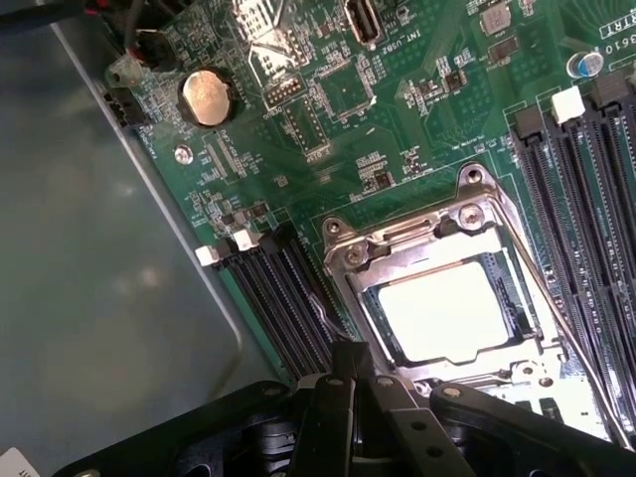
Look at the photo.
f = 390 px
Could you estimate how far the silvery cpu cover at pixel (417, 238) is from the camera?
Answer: 14.5 centimetres
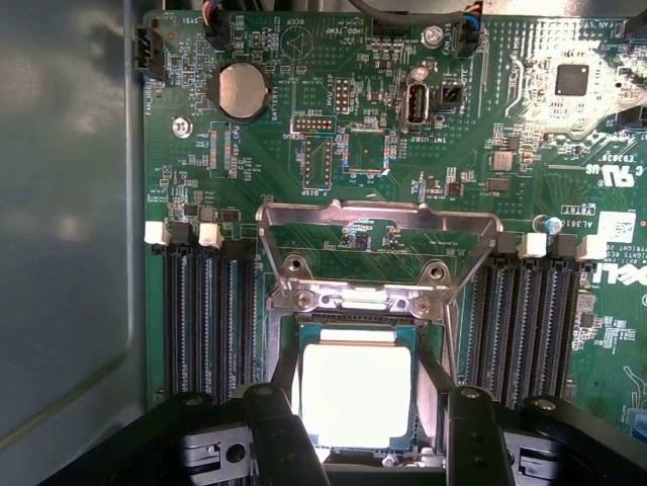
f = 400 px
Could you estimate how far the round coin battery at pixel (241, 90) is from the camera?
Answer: 14.8 centimetres
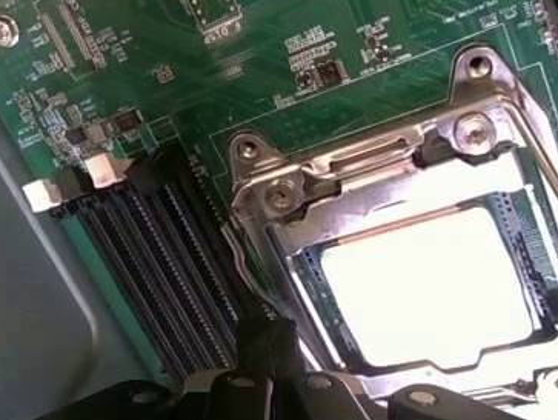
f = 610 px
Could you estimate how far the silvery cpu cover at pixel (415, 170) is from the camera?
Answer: 13.9 centimetres
